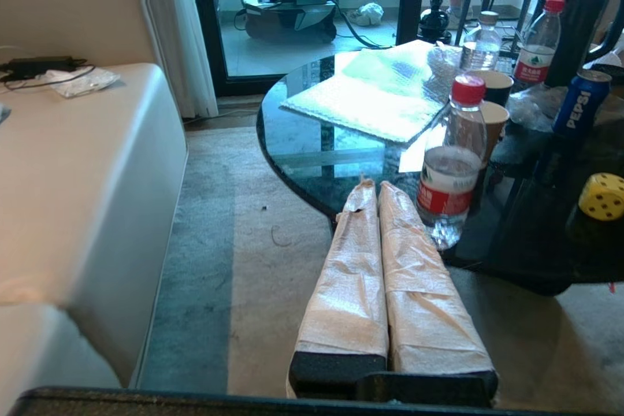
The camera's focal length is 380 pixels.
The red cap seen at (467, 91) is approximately 3.3 cm in width.
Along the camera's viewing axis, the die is 51.6 cm out.
